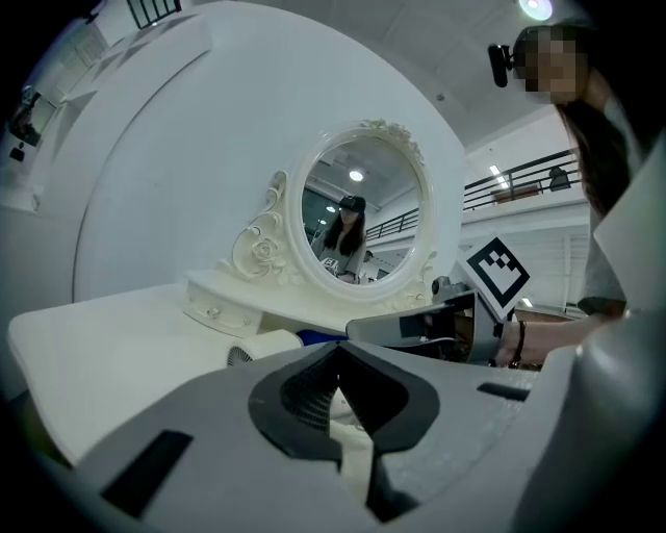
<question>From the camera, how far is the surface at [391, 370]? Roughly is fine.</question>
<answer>Around 7 cm.</answer>
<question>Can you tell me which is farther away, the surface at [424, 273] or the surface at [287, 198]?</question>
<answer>I'd go with the surface at [424, 273].</answer>
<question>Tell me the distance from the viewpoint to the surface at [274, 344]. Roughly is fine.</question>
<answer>The depth is 21 cm.</answer>
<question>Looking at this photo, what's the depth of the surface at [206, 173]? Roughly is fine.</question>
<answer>The surface at [206, 173] sits about 35 cm away.</answer>
